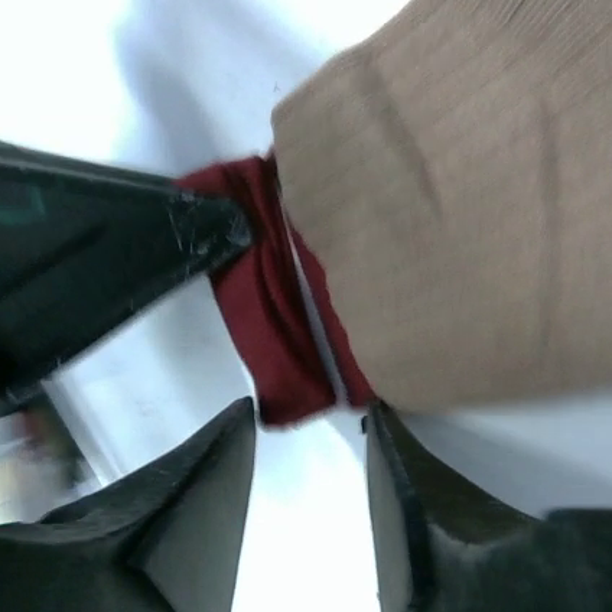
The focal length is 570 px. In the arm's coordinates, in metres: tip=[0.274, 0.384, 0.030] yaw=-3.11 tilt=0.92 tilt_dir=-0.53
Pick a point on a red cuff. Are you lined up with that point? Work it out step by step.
Red cuff: pixel (274, 332)
Where the gripper would land if lowered straight down: (309, 413)
Gap right in the image ≈ -0.010 m
Gap up in the image ≈ 0.021 m
Image right, in the arm's axes = (cos(yaw), sin(yaw)) = (cos(-3.11), sin(-3.11)) = (-1.000, -0.032)
Image up, in the arm's axes = (-sin(yaw), cos(yaw)) = (0.032, -1.000)
Move = gap right · image right + gap up · image up = -0.010 · (-1.000, -0.032) + 0.021 · (0.032, -1.000) = (0.011, -0.021) m
Goal = tip + move = (0.274, 0.384) + (0.011, -0.021) = (0.285, 0.363) m
Distance to move = √(0.011² + (-0.021)²) = 0.024 m
Lined up (within 0.02 m)? 0.024 ≥ 0.02, so no
